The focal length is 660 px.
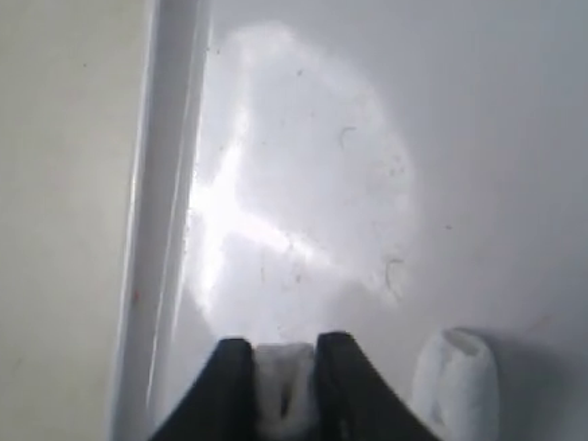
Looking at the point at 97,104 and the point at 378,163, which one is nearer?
the point at 378,163

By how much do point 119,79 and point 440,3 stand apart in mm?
121

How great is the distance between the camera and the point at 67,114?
0.251 meters

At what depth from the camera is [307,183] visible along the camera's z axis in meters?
0.185

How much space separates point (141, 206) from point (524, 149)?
0.123 m

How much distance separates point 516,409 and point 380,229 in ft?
0.173

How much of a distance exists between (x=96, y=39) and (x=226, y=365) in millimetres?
171

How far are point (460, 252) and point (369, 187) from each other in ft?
0.096

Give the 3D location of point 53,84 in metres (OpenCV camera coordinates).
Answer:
(-0.093, -0.053, 0.254)

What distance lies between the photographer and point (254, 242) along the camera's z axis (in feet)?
0.651

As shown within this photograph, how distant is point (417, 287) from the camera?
167 millimetres

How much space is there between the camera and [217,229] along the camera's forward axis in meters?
0.207

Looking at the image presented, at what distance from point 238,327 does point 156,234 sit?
0.141 feet

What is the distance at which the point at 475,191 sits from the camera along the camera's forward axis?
15.6 centimetres

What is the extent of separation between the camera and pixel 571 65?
0.142 metres

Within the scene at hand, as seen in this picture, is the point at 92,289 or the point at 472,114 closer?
the point at 472,114

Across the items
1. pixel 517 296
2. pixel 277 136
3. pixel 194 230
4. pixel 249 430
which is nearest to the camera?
pixel 249 430

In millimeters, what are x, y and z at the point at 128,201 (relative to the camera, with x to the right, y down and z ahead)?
(-59, -7, 234)

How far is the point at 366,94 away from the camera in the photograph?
172 millimetres

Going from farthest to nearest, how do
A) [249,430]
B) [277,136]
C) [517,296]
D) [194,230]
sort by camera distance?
[194,230], [277,136], [517,296], [249,430]

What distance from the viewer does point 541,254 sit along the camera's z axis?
149 millimetres

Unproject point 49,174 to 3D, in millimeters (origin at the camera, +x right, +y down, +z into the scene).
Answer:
(-97, -18, 261)

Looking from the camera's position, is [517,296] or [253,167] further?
[253,167]
